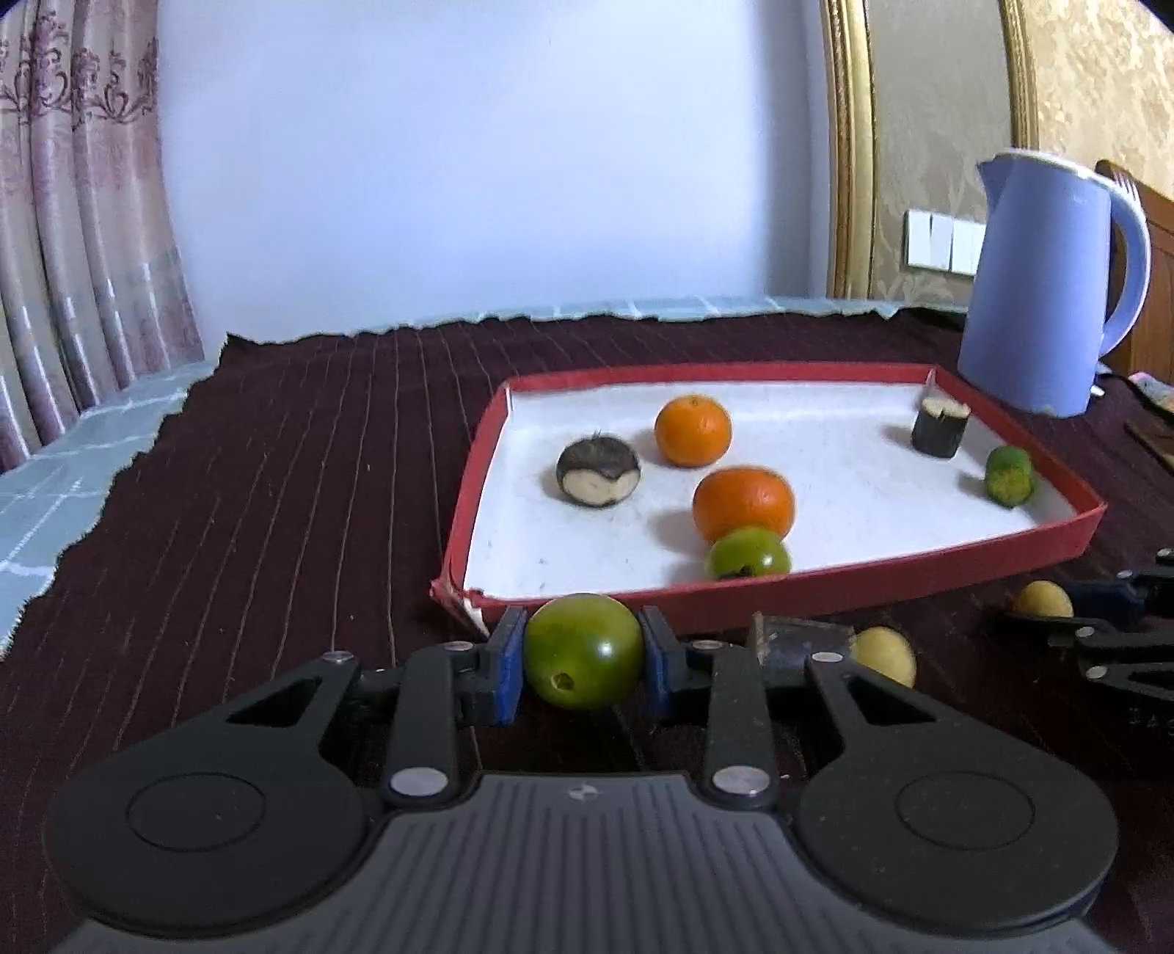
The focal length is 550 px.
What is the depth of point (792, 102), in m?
0.668
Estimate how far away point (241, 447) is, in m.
0.360
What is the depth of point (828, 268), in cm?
73.2
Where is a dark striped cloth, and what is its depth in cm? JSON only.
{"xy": [294, 456], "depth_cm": 34.1}
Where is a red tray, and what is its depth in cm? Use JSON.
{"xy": [808, 595], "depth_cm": 18.4}
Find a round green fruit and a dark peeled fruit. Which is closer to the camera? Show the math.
Round green fruit: pixel (584, 650), depth ≈ 12.3 cm
Dark peeled fruit: pixel (596, 472), depth ≈ 26.0 cm
Depths: 12.3 < 26.0
Closer: round green fruit
